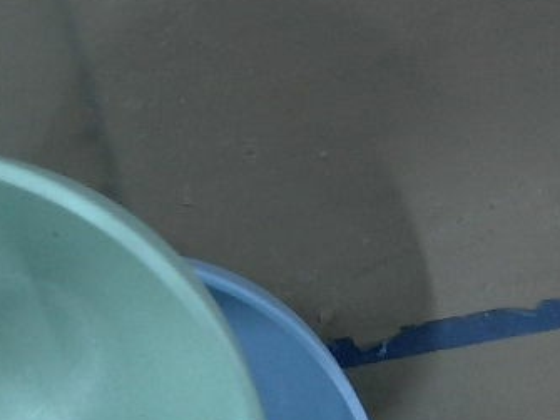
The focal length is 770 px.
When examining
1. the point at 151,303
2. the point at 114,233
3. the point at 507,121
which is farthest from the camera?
the point at 507,121

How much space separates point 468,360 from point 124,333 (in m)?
0.119

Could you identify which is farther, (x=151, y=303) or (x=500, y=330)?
(x=500, y=330)

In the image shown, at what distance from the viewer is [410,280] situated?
0.810 ft

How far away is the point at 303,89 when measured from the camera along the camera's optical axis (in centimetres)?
23.7

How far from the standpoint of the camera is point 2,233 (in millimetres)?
172

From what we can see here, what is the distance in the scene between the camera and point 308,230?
246 millimetres

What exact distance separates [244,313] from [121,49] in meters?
0.091

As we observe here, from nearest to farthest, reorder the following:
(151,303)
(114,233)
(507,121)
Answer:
(114,233)
(151,303)
(507,121)

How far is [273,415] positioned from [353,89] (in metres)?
0.105

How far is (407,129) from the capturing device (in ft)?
0.778

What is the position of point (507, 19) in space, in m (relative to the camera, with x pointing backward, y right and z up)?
(-0.228, 0.065, 0.055)

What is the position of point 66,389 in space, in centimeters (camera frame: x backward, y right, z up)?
(-19.5, -5.5, -4.6)

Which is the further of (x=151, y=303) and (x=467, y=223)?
(x=467, y=223)

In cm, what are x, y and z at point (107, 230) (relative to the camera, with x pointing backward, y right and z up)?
(-14.3, -3.2, -0.4)

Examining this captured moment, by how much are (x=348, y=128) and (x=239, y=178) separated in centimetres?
3.7

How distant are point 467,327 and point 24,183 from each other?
15.7 cm

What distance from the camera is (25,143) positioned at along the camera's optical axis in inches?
9.74

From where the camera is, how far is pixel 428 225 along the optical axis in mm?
243

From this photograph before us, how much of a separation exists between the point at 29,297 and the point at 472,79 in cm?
14.0

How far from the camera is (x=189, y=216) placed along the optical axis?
0.814 feet

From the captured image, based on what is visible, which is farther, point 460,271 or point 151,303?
point 460,271

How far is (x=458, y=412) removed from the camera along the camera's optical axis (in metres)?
0.255
